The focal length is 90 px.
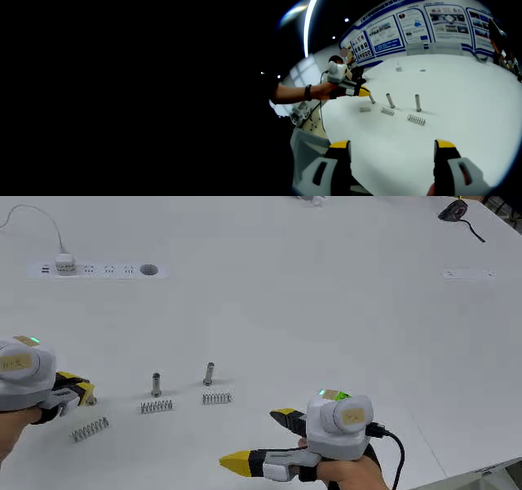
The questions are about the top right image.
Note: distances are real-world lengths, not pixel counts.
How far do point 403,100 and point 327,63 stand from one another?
480.8cm

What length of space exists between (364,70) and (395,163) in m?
3.92

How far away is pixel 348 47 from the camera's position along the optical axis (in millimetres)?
3051

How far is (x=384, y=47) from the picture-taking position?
2296 mm

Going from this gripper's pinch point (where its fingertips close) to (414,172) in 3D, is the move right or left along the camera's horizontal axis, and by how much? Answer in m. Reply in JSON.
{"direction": "right", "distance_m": 0.040}

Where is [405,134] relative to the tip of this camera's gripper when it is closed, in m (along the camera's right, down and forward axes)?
(0.027, 0.024, 0.082)

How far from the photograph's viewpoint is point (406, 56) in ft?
3.20

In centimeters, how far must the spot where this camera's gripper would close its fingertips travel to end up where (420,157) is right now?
8.3

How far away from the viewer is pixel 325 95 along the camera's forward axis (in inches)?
9.67

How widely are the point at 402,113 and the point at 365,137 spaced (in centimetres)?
13.9

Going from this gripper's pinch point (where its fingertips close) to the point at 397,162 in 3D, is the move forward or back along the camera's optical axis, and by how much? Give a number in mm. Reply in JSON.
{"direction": "forward", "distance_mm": 28}

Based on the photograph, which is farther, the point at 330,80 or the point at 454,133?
the point at 330,80

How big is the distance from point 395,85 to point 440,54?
781 mm

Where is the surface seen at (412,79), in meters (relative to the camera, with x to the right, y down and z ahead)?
(0.101, -0.114, 0.433)

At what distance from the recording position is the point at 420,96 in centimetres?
31.0

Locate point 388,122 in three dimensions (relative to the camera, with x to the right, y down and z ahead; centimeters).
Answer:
(-1.5, 6.6, 25.6)

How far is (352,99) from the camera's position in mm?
470

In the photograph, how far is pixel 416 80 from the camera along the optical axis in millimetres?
416

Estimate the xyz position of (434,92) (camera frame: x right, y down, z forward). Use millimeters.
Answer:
(158, -32, 299)

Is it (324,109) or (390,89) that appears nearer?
(390,89)

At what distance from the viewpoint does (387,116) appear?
27.8 cm

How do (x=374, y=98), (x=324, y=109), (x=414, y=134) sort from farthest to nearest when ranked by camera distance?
(x=324, y=109) → (x=374, y=98) → (x=414, y=134)

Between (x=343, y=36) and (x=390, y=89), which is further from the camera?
(x=343, y=36)

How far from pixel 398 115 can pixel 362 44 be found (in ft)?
11.09

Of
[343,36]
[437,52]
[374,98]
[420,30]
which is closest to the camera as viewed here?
[374,98]

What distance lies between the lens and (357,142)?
0.732 feet

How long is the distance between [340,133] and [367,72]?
0.78 m
